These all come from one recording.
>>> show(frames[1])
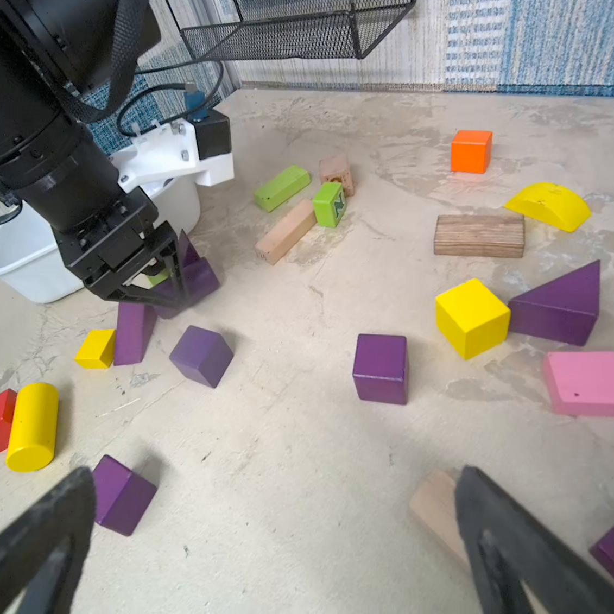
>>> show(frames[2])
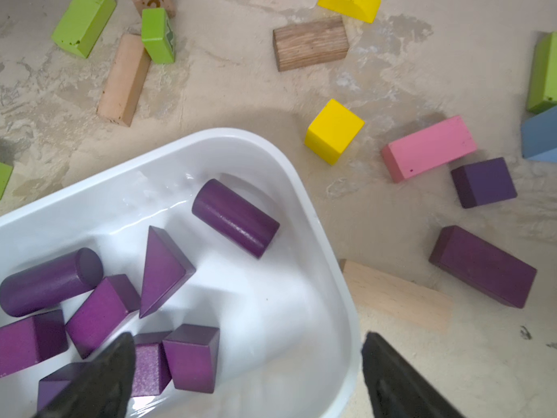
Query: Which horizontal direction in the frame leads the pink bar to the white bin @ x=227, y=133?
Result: left
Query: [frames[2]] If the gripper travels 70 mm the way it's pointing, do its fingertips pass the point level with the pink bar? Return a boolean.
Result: false
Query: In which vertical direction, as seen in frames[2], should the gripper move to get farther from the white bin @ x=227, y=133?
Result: down
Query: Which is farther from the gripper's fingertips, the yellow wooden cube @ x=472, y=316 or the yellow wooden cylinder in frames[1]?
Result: the yellow wooden cylinder
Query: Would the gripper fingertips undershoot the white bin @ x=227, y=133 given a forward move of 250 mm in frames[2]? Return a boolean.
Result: false
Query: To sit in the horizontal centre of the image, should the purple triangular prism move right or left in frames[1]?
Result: left
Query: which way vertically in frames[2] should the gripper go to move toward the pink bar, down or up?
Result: up
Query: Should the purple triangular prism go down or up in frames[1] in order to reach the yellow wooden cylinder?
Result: down
